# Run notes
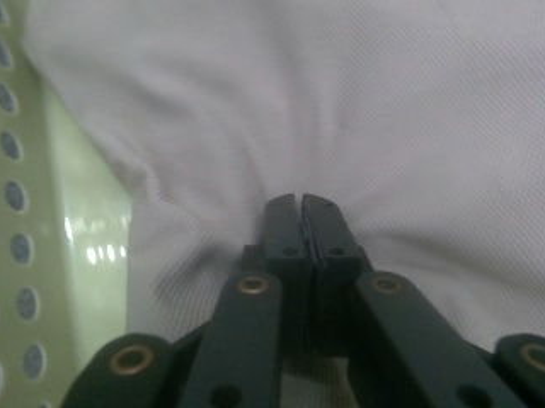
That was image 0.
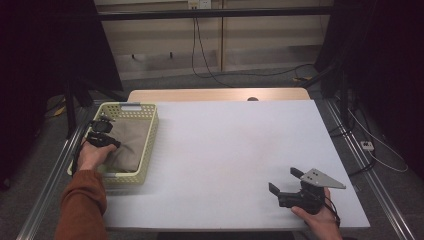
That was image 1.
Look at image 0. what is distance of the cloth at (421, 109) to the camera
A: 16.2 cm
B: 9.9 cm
B
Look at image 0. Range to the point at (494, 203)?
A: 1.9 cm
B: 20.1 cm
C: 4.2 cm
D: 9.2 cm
D
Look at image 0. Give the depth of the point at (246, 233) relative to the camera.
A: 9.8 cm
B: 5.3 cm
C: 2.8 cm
A
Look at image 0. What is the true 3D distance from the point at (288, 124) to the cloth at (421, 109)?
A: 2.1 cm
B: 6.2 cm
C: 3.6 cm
C
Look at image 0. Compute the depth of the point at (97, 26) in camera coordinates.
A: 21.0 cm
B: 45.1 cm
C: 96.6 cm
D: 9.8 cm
D
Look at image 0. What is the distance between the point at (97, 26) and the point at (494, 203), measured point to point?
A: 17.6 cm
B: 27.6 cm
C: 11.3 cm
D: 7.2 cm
C
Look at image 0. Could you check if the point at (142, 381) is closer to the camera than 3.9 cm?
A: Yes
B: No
B
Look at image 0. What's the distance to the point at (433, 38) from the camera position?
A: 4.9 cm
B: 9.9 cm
B
